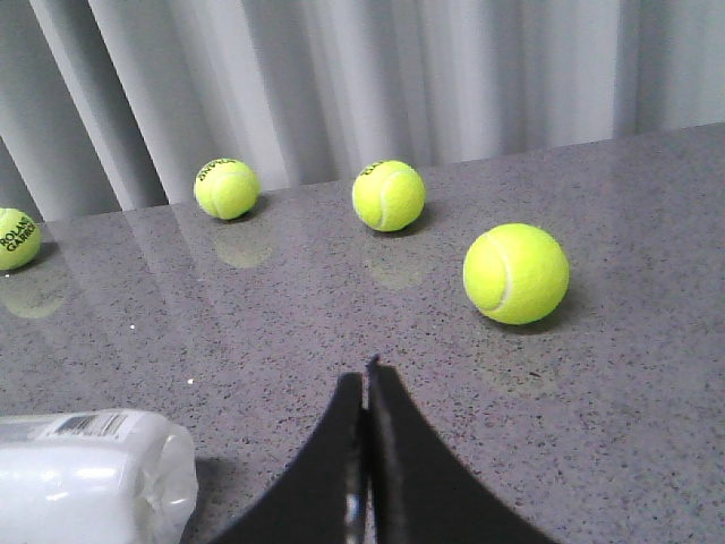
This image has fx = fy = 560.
Query: Please tell me the depth of point (40, 287) as seen from the camera. Answer in centimetres.
Result: 57.2 cm
Query: Please tell me the depth of point (410, 217) as seen from the camera. Answer in centimetres.
Result: 50.8 cm
Query: Please tell me the depth of point (694, 196) as seen from the camera. Answer in centimetres.
Result: 47.6 cm
